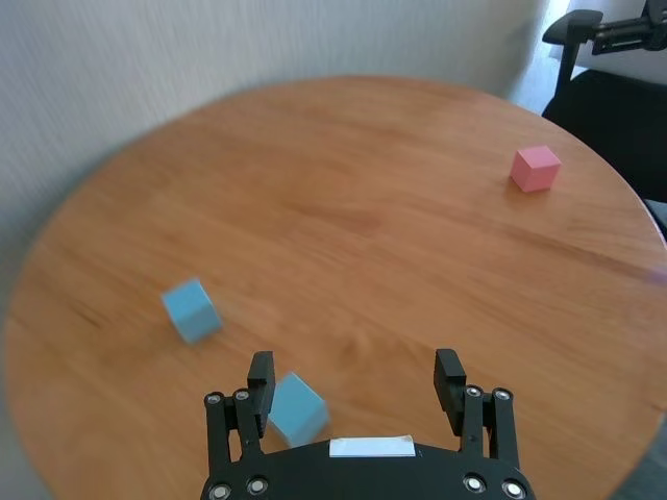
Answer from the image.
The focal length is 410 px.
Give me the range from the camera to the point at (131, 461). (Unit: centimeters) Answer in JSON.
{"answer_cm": 26}
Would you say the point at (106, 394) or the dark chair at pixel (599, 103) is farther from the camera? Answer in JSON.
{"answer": "dark chair at pixel (599, 103)"}
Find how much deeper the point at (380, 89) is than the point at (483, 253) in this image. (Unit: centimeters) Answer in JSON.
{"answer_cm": 21}
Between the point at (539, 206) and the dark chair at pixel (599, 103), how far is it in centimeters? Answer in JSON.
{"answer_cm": 93}
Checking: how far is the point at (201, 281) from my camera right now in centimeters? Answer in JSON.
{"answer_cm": 36}
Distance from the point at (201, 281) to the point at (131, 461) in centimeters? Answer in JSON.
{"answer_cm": 15}
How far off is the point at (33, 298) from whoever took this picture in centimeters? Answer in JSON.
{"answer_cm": 36}
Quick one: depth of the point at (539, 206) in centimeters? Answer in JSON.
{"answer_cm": 39}
